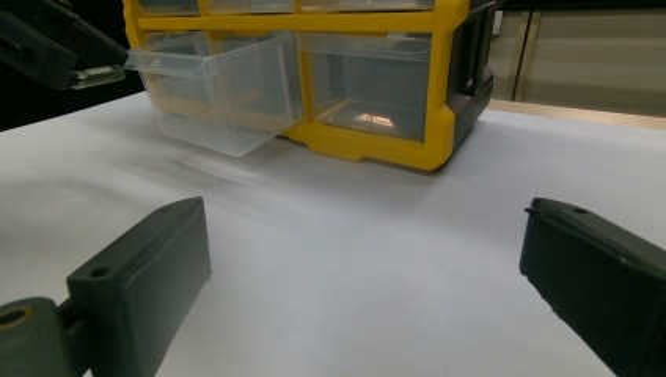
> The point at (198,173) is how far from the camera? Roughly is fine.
31 cm
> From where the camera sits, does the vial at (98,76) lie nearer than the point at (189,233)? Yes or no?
no
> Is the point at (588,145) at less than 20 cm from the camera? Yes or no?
no
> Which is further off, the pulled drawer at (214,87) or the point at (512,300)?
the pulled drawer at (214,87)
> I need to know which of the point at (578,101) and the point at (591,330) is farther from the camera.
the point at (578,101)
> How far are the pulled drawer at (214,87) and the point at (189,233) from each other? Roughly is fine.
20 cm
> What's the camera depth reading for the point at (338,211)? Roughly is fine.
25 cm
